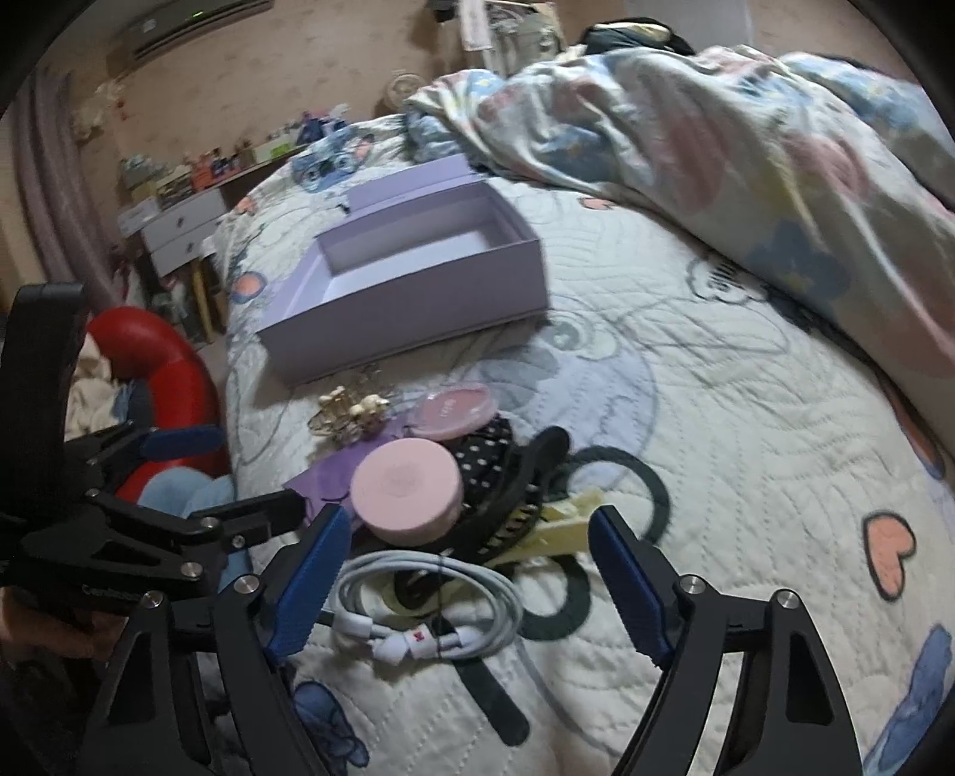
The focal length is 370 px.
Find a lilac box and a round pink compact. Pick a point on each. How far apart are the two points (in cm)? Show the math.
Lilac box: pixel (366, 289), depth: about 23.3 cm
Round pink compact: pixel (406, 489), depth: about 15.5 cm
Offset across the image: about 12.2 cm
Depth offset = 23.3 - 15.5 = 7.8 cm
Total distance = sqrt(offset across the image^2 + depth offset^2) = sqrt(12.2^2 + 7.8^2) = 14.5 cm
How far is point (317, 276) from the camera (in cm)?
37.8
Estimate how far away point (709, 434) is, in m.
0.185
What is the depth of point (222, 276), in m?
0.606
